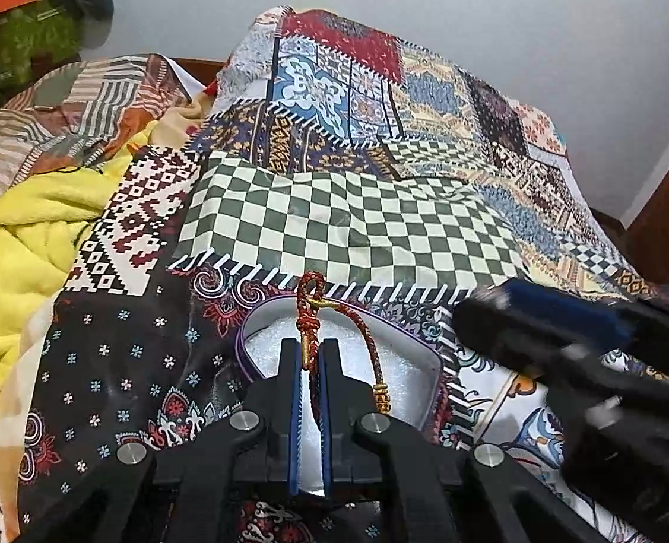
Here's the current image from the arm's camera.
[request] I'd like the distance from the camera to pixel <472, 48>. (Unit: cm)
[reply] Looks like 120.7cm.
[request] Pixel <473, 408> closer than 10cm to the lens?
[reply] No
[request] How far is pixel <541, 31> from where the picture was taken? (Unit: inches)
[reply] 43.2in or so.
